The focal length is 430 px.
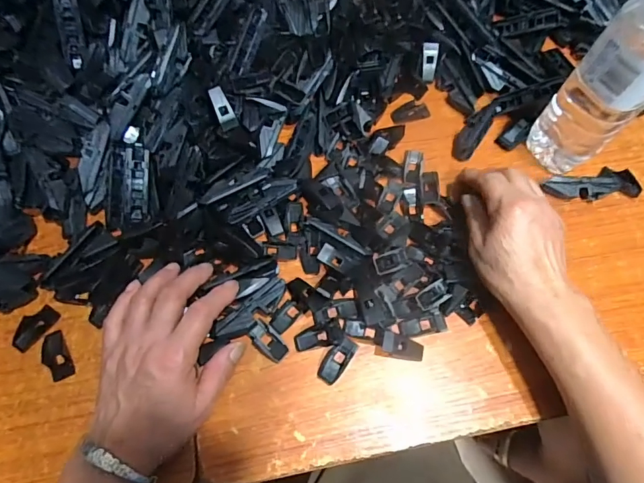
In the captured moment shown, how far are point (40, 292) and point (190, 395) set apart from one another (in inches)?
7.34

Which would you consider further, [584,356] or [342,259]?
[342,259]

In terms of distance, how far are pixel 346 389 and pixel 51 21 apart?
1.489 feet

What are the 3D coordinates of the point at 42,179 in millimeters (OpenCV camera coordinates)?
(-260, -58, 399)

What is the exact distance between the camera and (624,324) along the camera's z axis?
1.309 ft

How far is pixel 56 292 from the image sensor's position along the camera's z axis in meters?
0.390

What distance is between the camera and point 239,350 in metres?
0.368

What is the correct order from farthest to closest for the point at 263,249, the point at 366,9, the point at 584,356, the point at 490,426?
the point at 366,9 > the point at 263,249 > the point at 490,426 > the point at 584,356

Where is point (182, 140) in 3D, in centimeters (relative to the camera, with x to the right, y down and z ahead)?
(-13.6, -9.8, 42.2)

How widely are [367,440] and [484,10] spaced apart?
510 mm

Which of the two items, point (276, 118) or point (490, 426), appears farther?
point (276, 118)

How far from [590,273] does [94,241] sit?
18.66 inches

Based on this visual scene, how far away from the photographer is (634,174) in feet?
1.510

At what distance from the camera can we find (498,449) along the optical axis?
84.6 cm

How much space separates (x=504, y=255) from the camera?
1.135ft

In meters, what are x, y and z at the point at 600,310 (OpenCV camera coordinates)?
(0.260, 0.064, 0.408)

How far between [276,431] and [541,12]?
1.765 feet

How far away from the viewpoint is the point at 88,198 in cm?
42.0

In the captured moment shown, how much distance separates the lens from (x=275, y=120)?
0.439 meters

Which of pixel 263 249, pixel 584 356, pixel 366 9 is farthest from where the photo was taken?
pixel 366 9

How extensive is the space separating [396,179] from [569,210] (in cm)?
17.6

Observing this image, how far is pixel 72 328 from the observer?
38.5cm

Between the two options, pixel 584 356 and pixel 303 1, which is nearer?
pixel 584 356
